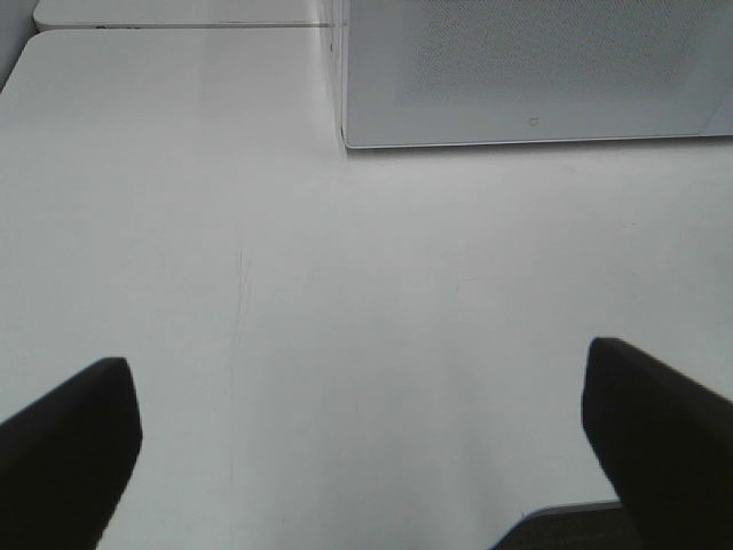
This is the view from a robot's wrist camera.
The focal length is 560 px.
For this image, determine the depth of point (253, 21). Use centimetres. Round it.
69 centimetres
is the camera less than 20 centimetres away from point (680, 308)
No
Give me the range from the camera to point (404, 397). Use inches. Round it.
15 inches
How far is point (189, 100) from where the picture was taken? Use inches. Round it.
23 inches
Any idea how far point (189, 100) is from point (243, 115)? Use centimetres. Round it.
6 centimetres
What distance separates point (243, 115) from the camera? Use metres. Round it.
0.57 metres
